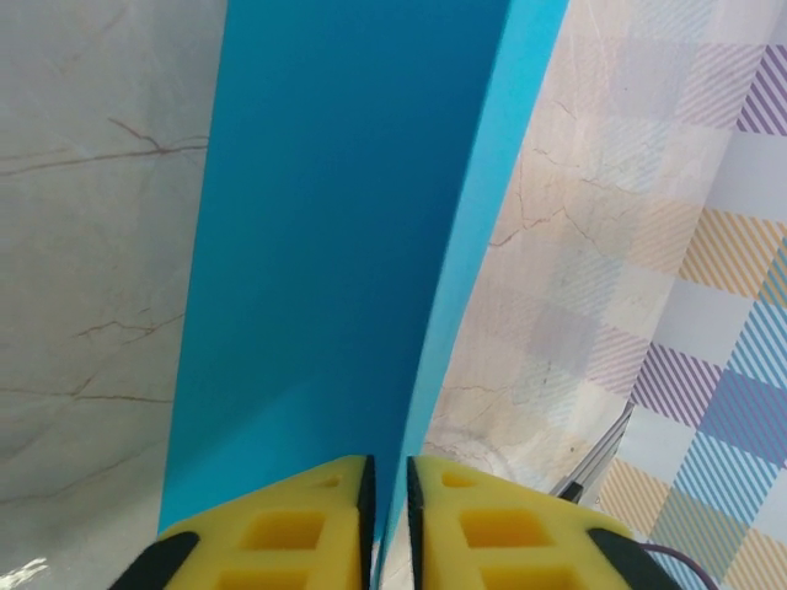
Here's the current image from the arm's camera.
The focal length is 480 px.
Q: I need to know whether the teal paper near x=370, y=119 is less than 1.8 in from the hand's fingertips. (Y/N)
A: N
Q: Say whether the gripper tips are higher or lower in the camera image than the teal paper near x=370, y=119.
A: lower
